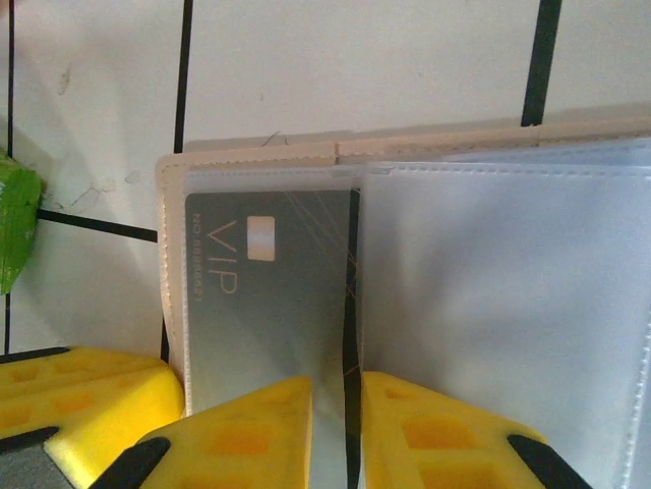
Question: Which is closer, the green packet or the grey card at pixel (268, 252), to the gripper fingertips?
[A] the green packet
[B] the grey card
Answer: B

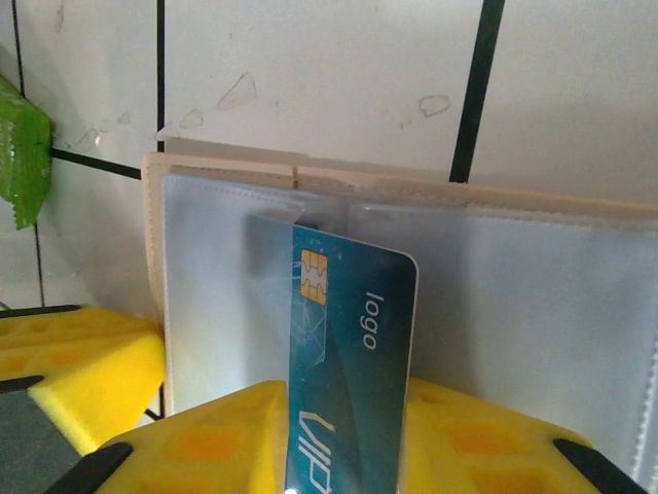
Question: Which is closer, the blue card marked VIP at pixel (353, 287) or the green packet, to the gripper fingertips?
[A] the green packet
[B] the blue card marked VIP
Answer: B

